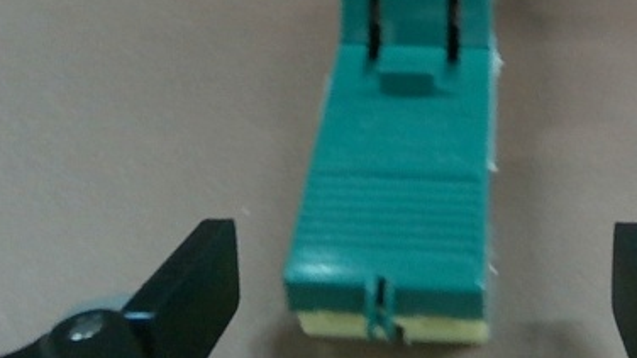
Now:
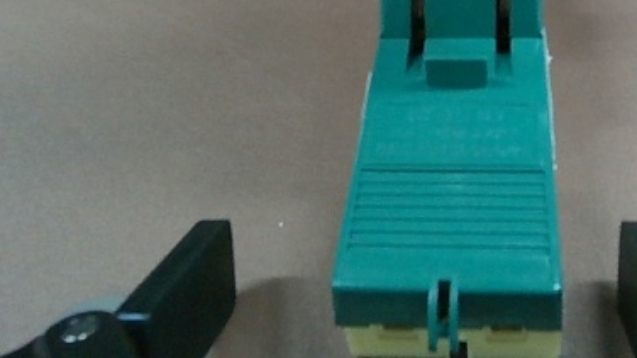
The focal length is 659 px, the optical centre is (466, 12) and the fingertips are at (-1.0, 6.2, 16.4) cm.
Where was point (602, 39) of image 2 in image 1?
[552, 41]
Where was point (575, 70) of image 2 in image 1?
[524, 71]
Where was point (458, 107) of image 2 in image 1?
[405, 116]
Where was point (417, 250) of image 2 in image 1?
[359, 248]
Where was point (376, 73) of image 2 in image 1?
[334, 79]
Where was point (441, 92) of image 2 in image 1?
[391, 100]
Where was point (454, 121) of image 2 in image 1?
[401, 129]
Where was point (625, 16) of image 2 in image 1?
[576, 17]
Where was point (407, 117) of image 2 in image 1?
[359, 124]
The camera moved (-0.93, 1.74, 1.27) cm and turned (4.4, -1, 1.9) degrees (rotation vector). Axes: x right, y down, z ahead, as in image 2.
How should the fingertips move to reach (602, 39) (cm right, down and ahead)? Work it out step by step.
Same point in image 1: (552, 41)
Lens distortion: small
With the camera's turn undone = (552, 41) rotated by (-4.4, 1, -1.9) degrees = (566, 89)
Parallax in y = 89 - 39 = 50 px
Pixels from centre = 89 - 12 = 77 px
Depth = (focal length * move down - pixels from centre * move ahead) / parallax = (659 * 1.74 - 77 * 1.27) / 50 = (1146.66 - 97.79) / 50 = 1048.87 / 50 = 21.0 cm
Right of the camera = (x - centre x) * depth / focal length = (602 - 466) * 21.0 / 659 = 4.3 cm
Down from the camera = (y - centre y) * depth / focal length = (39 - 12) * 21.0 / 659 = 0.9 cm
From the fingertips = (right, down, depth) - fingertips = (4.3, 0.9, 21.0) - (-1.0, 6.2, 16.4) = (5.3, -5.3, 4.6) cm
Between the fingers? no
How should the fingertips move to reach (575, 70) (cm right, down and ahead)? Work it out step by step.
Same point in image 1: (524, 71)
Lens distortion: small
With the camera's turn undone = (524, 71) rotated by (-4.4, 1, -1.9) degrees = (539, 120)
Parallax in y = 120 - 70 = 50 px
Pixels from centre = 120 - 12 = 108 px
Depth = (focal length * move down - pixels from centre * move ahead) / parallax = (659 * 1.74 - 108 * 1.27) / 50 = (1146.66 - 137.16) / 50 = 1009.5 / 50 = 20.2 cm
Right of the camera = (x - centre x) * depth / focal length = (575 - 466) * 20.2 / 659 = 3.3 cm
Down from the camera = (y - centre y) * depth / focal length = (70 - 12) * 20.2 / 659 = 1.8 cm
From the fingertips = (right, down, depth) - fingertips = (3.3, 1.8, 20.2) - (-1.0, 6.2, 16.4) = (4.3, -4.4, 3.8) cm
Between the fingers? no
